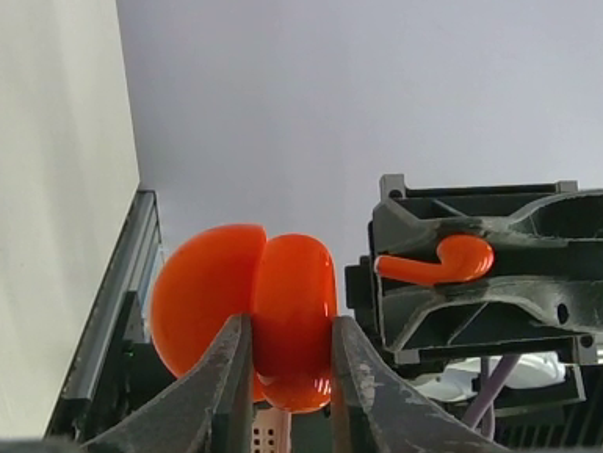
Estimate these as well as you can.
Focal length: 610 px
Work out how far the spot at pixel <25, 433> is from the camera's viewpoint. 0.349 m
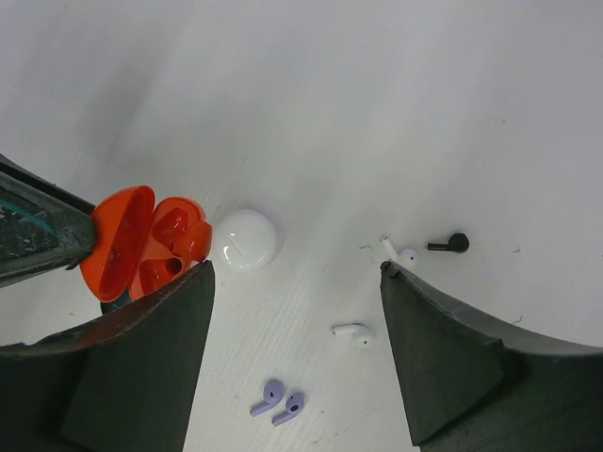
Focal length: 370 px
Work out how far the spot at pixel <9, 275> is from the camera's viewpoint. 0.127 m
